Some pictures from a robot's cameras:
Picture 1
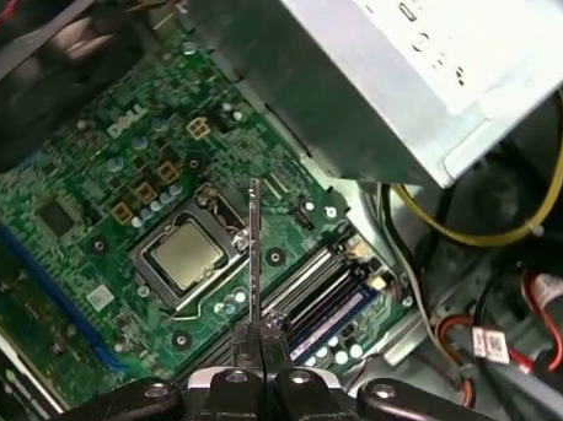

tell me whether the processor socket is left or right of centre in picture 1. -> left
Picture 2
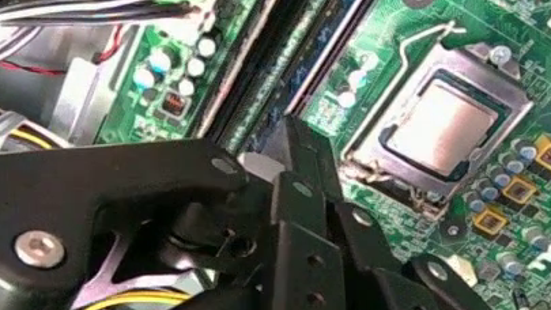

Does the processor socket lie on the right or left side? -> right
